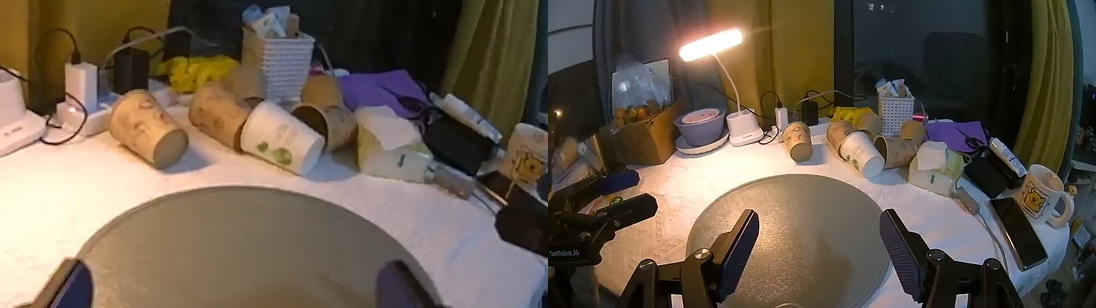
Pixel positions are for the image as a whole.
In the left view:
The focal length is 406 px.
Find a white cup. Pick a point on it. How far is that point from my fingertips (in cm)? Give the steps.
Where the fingertips would meet: pixel (229, 264), depth ≈ 13.1 cm
White cup: pixel (280, 139), depth ≈ 46.9 cm
Forward = object depth - fingertip depth = 46.9 - 13.1 = 33.8 cm
Right of the fingertips ≈ 5.9 cm
Down from the fingertips ≈ -5.8 cm
Total distance = √(forward² + right² + down²) = √(33.8² + 5.9² + (-5.8)²) = 34.8 cm
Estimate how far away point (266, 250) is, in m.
0.356
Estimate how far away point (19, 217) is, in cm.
35.1
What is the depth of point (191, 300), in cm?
29.4
